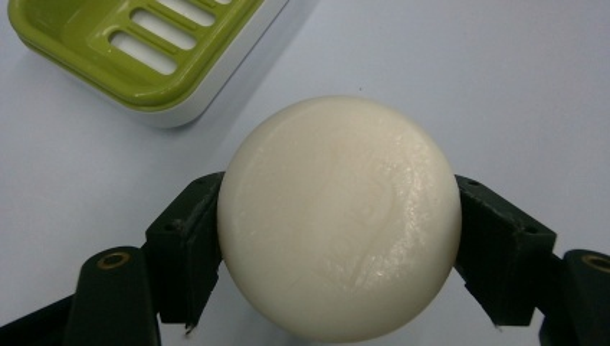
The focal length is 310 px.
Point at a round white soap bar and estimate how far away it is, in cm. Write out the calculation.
Position in the image: (340, 212)
Opposite edges: (219, 219), (459, 219)
Apparent span = 459 − 219 = 240 px
Actual span ≈ 6.0 cm
Depth = focal length × actual span ÷ apparent span = 310 × 6.0 ÷ 240 = 7.8 cm
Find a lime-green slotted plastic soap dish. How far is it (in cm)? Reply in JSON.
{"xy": [157, 51], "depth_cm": 16.3}
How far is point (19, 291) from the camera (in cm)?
14.2
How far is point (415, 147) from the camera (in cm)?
7.9
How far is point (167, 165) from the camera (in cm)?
15.9
